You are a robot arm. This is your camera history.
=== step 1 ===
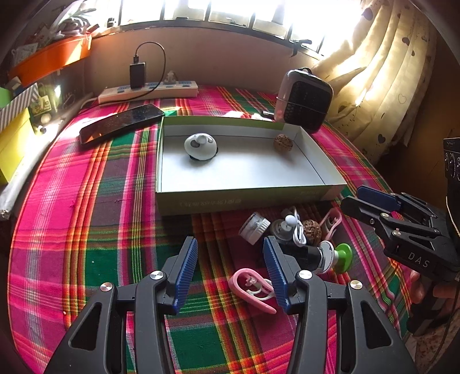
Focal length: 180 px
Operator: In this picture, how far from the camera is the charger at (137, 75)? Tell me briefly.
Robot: About 30.4 cm from the camera.
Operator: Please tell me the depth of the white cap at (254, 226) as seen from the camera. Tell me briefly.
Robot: The camera is 15.1 cm from the white cap at (254, 226).
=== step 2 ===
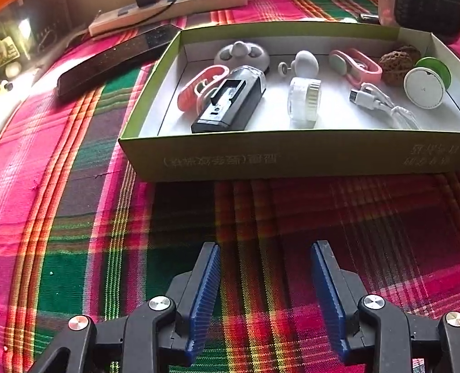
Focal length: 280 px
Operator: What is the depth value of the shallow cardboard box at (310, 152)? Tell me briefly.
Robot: It's 12.9 cm away.
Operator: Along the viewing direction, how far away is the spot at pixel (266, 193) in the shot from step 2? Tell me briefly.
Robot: Estimated at 14.7 cm.
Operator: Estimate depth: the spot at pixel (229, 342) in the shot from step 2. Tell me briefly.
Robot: It's about 10.6 cm away.
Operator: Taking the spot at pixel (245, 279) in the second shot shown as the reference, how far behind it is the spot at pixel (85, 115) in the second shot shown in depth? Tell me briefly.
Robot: Looks like 10.3 cm.
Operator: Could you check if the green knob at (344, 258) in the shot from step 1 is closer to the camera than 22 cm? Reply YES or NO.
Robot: YES.
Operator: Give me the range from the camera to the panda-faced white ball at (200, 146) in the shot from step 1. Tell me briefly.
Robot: It's roughly 21.9 cm from the lens.
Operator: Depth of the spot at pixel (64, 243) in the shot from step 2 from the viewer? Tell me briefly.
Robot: Looks like 14.7 cm.
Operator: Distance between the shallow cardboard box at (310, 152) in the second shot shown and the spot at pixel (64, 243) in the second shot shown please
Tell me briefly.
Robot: About 15.0 cm, straight-line.
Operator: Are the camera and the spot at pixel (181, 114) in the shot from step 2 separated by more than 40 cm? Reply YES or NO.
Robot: NO.
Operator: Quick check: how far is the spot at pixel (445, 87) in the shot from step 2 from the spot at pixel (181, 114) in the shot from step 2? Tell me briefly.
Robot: ~19.8 cm
